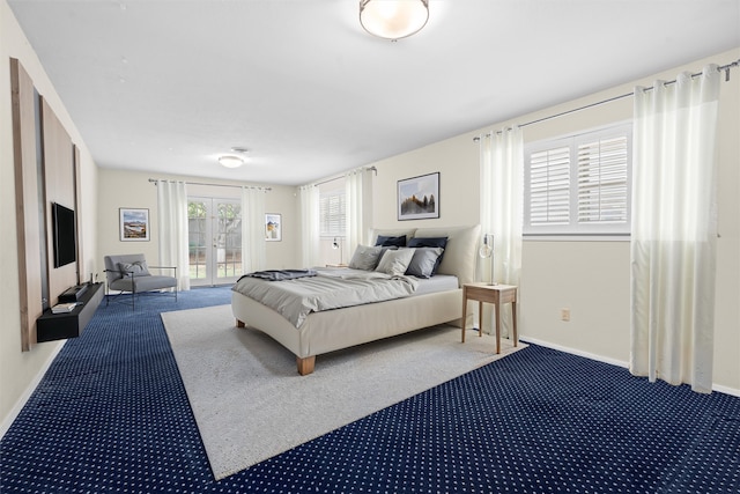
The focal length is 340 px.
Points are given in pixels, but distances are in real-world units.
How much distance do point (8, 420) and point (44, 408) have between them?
0.70 ft

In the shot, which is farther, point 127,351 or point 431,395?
point 127,351

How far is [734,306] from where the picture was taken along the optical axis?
95.1 inches

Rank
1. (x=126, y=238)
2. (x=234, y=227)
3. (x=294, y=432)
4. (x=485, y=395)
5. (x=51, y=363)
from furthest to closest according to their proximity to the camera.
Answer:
1. (x=234, y=227)
2. (x=126, y=238)
3. (x=51, y=363)
4. (x=485, y=395)
5. (x=294, y=432)

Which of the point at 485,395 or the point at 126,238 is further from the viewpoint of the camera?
the point at 126,238

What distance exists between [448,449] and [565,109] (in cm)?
319

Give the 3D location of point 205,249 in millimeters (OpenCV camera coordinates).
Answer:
(-3607, 51, 7527)

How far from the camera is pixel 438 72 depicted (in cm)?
271

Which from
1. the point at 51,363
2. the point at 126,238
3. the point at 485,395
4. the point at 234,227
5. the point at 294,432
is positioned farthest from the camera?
the point at 234,227

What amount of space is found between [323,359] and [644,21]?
3302mm

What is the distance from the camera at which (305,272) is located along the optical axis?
4078 mm

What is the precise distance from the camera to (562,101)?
10.8ft

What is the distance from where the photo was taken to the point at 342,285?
10.8 feet

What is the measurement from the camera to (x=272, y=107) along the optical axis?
11.3ft

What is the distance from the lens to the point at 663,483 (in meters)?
1.55

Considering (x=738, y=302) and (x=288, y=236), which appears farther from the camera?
(x=288, y=236)

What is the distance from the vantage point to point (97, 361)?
2.96 metres

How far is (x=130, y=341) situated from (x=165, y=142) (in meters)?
2.66

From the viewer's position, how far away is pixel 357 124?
3.96 m

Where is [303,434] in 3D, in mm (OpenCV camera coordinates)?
(-373, 1050, 1927)

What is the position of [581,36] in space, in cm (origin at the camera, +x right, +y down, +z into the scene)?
(136, -136, 222)

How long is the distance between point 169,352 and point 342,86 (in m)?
2.90

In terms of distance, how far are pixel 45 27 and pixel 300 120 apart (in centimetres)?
210
